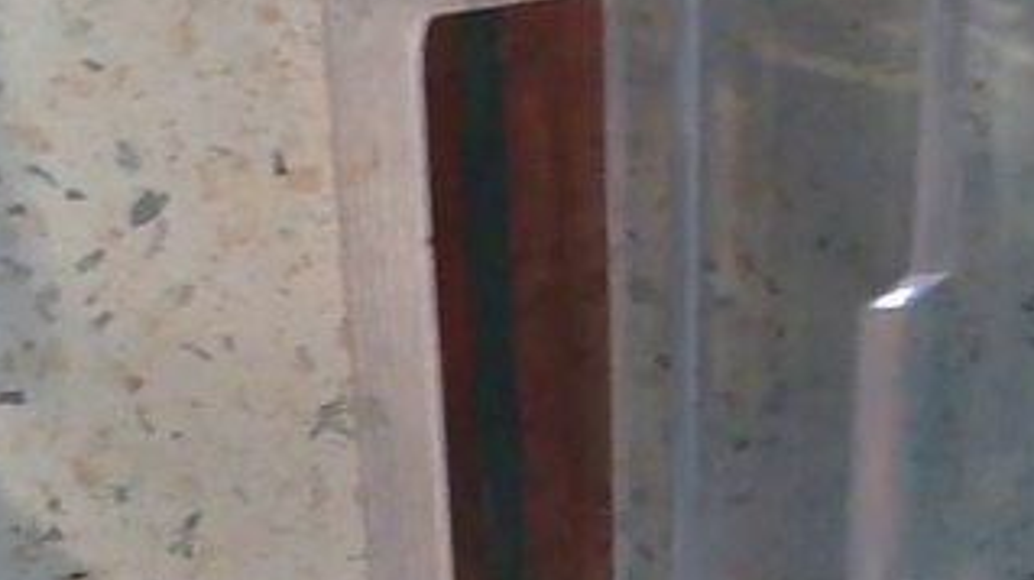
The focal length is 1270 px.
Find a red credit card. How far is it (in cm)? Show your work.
Position in the image: (517, 367)
Opposite edges: (447, 389), (609, 387)
Span in the image = √((609 − 447)² + (389 − 387)²) = 162 px
Physical span ≈ 1.8 cm
Distance = focal length × physical span / span in the image = 1270 × 1.8 / 162 = 14.1 cm
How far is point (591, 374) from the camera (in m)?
0.144
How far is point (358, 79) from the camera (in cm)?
13.9
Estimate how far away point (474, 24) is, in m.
0.131
